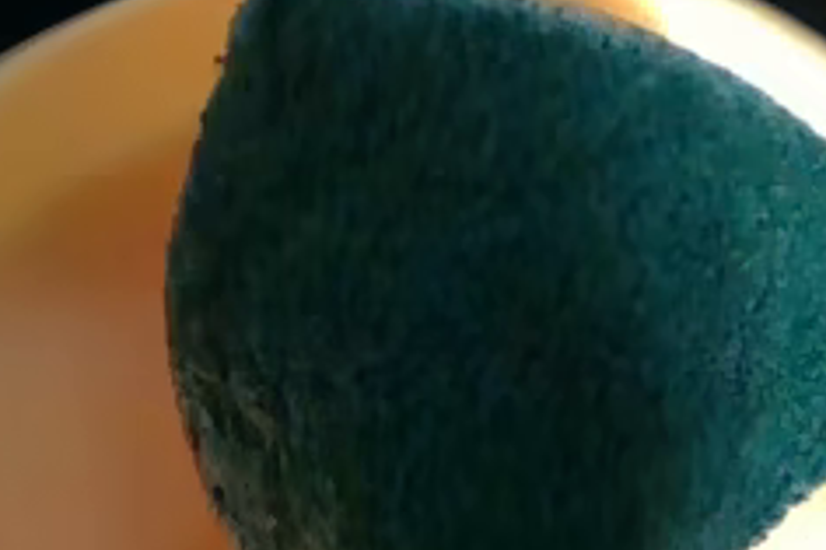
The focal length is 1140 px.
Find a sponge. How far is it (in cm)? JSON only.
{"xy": [565, 306], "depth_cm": 7.7}
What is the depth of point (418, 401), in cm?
7.7
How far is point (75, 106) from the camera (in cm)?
12.0
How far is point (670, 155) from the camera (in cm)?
7.8
